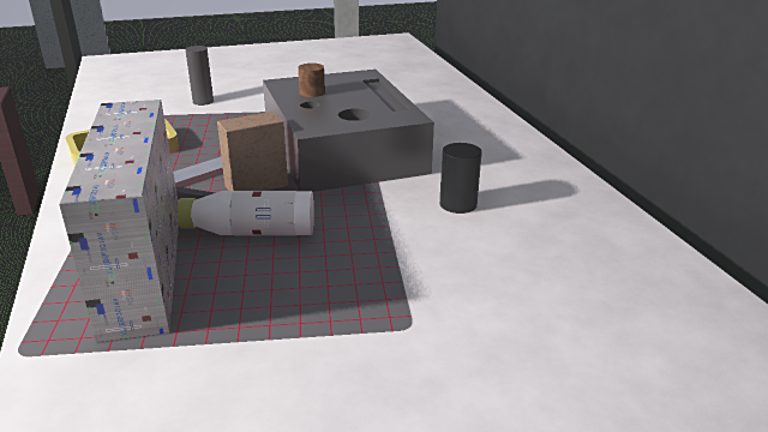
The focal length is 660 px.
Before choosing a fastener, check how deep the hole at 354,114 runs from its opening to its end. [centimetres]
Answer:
1.4 cm
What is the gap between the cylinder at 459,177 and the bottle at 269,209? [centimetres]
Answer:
13.7 cm
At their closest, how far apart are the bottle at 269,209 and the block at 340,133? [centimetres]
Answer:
6.0 cm
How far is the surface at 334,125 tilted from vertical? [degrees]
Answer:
89 deg
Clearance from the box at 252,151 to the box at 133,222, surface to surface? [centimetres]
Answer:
5.9 cm
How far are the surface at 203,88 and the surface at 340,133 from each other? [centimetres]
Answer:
33.9 cm
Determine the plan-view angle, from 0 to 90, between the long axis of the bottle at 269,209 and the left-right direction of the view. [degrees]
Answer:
1 deg
